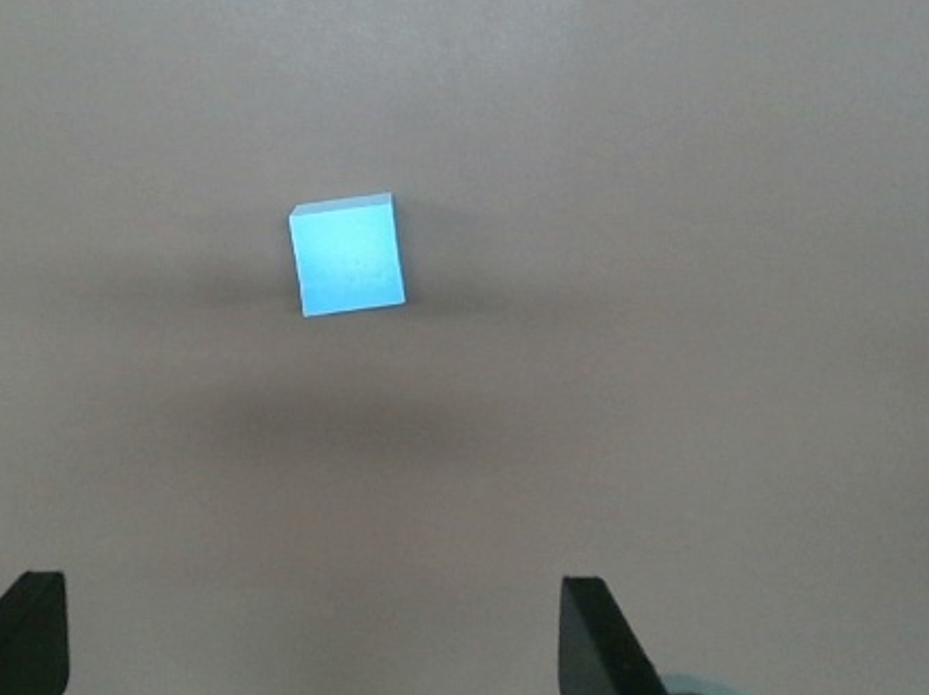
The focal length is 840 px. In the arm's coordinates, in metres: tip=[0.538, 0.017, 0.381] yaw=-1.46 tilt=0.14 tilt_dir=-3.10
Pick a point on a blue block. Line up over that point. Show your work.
Blue block: pixel (348, 255)
Where the gripper would land: (357, 256)
Error right in the picture ≈ -0.005 m
Error up in the picture ≈ 0.001 m
Picture right, in the arm's axes = (cos(yaw), sin(yaw)) = (cos(-1.46), sin(-1.46)) = (0.111, -0.994)
Picture up, in the arm's axes = (-sin(yaw), cos(yaw)) = (0.994, 0.111)
Move = error right × picture right + error up × picture up = -0.005 × (0.111, -0.994) + 0.001 × (0.994, 0.111) = (0.000, 0.005) m
Goal = tip + move = (0.538, 0.017) + (0.000, 0.005) = (0.538, 0.022) m
Distance to move = √(0.000² + 0.005²) = 0.005 m
Lined up to begin with (within 0.02 m)? 0.005 < 0.02, so yes
